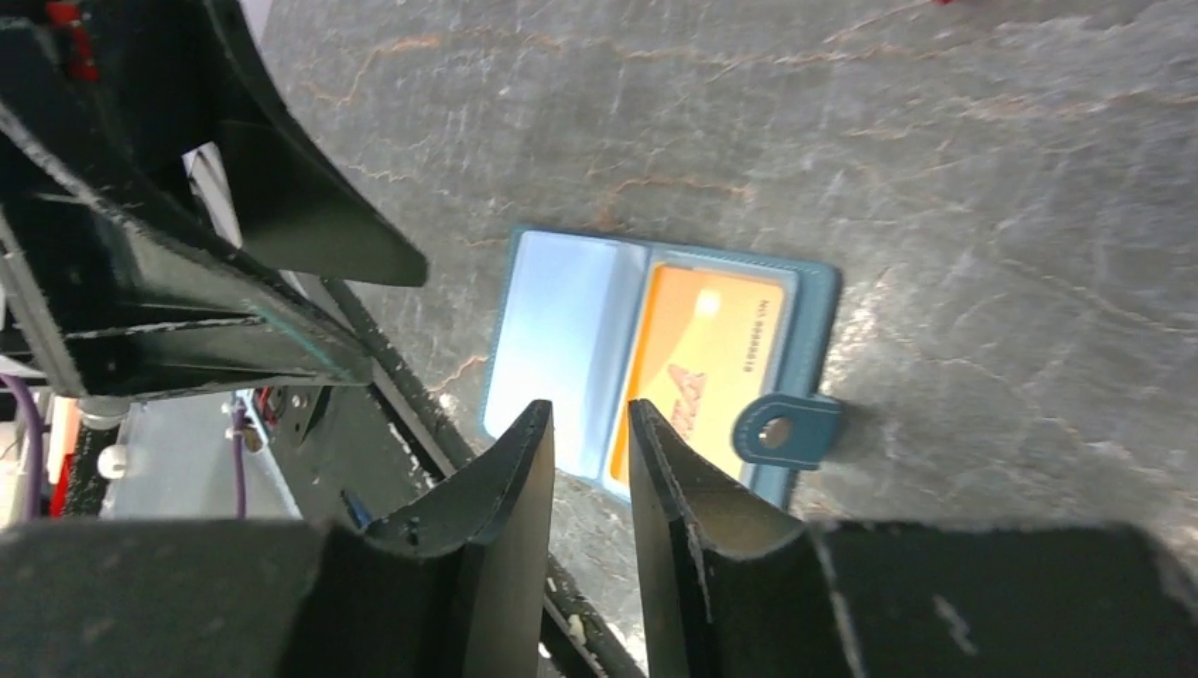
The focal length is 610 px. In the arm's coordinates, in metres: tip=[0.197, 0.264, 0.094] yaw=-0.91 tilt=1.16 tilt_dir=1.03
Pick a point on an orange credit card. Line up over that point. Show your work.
Orange credit card: pixel (712, 311)
Going straight down, the gripper lands at: (738, 416)
Error right in the image ~ -0.008 m
Error up in the image ~ 0.037 m
Image right, in the arm's axes = (cos(yaw), sin(yaw)) = (cos(-0.91), sin(-0.91)) = (0.614, -0.790)
Image up, in the arm's axes = (-sin(yaw), cos(yaw)) = (0.790, 0.614)
Move = error right * image right + error up * image up = -0.008 * (0.614, -0.790) + 0.037 * (0.790, 0.614) = (0.024, 0.029) m
New position = tip + move = (0.197, 0.264) + (0.024, 0.029) = (0.221, 0.293) m
Distance to move = sqrt(0.024**2 + 0.029**2) = 0.038 m
Lined up to begin with (within 0.02 m)? 0.038 >= 0.02, so no
